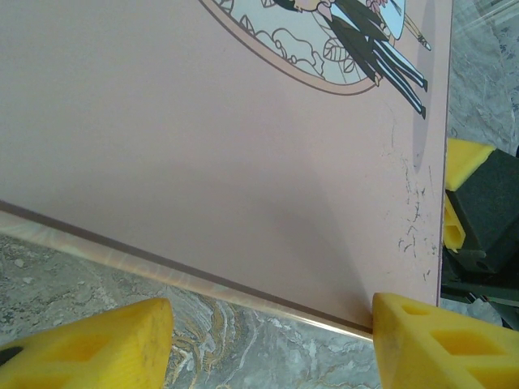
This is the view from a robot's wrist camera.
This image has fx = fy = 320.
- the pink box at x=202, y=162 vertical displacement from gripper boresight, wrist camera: Up: 4.8 cm.
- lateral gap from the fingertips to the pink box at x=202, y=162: Left: 1.5 cm.
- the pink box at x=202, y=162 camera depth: 7.0 cm.
